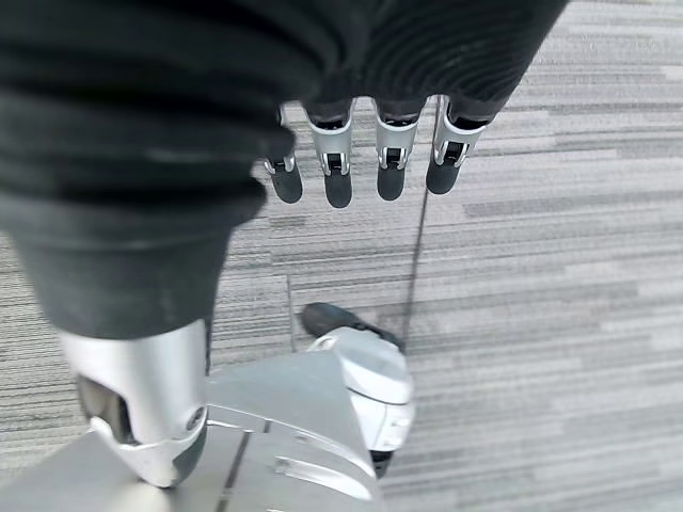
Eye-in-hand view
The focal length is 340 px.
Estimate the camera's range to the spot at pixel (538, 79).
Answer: 70.9 centimetres
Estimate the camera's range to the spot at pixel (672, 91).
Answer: 71.1 centimetres
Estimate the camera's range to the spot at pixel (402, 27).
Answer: 7.1 centimetres
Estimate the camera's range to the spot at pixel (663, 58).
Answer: 72.5 centimetres
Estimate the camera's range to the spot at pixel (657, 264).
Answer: 64.6 centimetres
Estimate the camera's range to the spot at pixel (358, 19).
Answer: 6.6 centimetres
